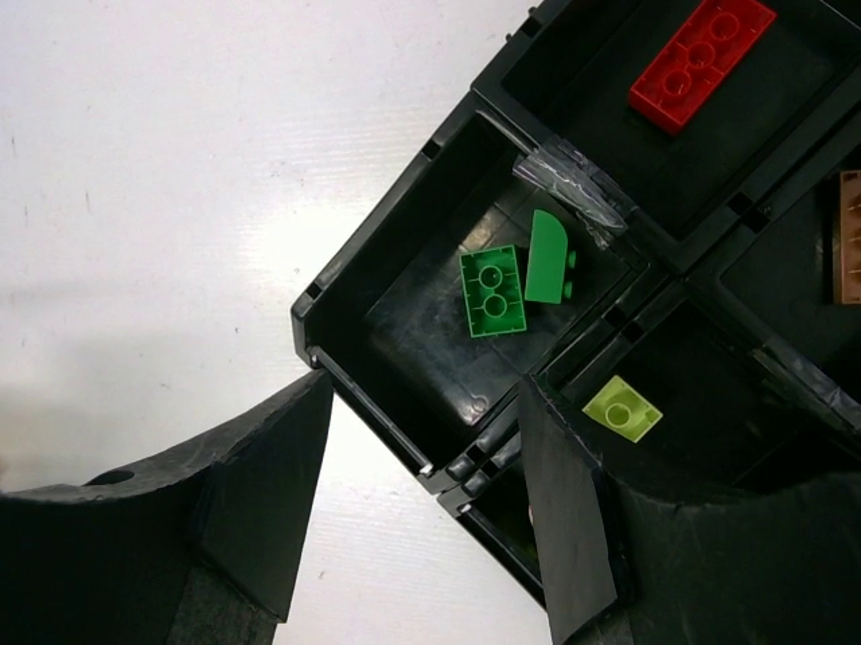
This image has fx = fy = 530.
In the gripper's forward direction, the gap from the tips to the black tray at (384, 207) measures 11.7 centimetres.
